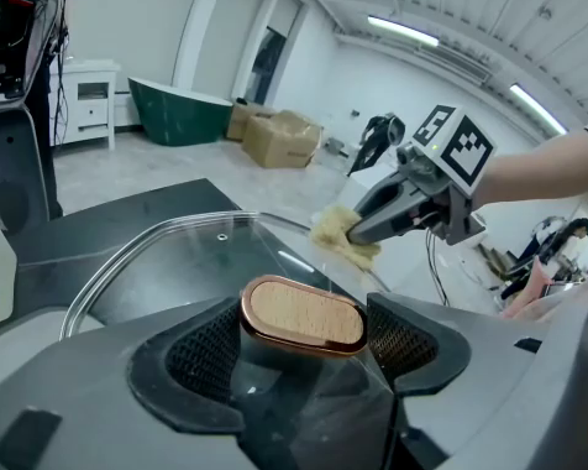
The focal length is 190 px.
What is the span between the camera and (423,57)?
2.091 metres

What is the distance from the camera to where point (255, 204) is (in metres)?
1.581

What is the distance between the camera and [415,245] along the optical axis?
113.6 cm

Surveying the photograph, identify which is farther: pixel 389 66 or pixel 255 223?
pixel 389 66

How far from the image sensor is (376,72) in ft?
9.800

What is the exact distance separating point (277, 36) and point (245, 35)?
0.799 meters

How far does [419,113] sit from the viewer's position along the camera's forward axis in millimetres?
2921

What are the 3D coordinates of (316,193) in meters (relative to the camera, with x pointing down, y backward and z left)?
(-0.490, -2.167, -0.272)

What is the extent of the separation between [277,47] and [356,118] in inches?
92.13

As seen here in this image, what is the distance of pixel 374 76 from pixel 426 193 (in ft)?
15.743

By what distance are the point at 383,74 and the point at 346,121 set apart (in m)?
1.400

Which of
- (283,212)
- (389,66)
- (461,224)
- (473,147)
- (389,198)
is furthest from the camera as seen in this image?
(389,66)

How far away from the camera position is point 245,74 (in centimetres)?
229.7

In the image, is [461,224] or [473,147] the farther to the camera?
[461,224]

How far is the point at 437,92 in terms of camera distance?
2.501m

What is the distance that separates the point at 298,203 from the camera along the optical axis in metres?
1.861

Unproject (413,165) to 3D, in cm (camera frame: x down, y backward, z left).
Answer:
(-7.9, -18.6, -14.1)

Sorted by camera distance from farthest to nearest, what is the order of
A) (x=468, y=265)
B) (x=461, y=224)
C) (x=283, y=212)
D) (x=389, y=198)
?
(x=468, y=265) > (x=283, y=212) > (x=389, y=198) > (x=461, y=224)

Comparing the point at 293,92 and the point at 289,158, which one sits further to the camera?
the point at 293,92

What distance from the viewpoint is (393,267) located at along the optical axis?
4.259 ft

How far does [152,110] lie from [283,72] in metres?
2.624

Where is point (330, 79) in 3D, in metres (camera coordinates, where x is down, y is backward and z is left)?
(-3.774, -3.582, -0.879)

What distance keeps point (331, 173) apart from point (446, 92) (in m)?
3.074
